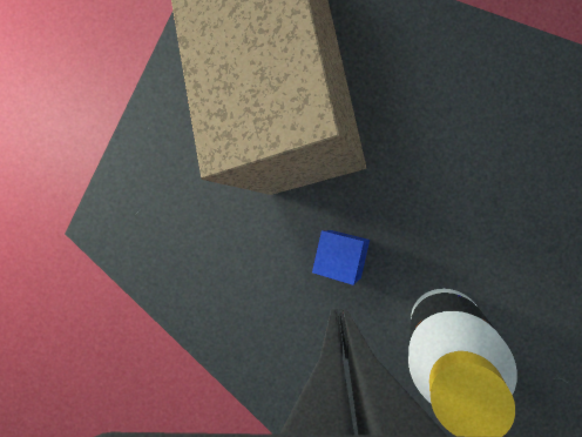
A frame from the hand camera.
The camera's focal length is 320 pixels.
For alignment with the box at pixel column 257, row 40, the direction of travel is left.
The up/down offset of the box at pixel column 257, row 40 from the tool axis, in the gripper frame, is 0.135 meters up.
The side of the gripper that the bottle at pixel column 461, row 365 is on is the right.
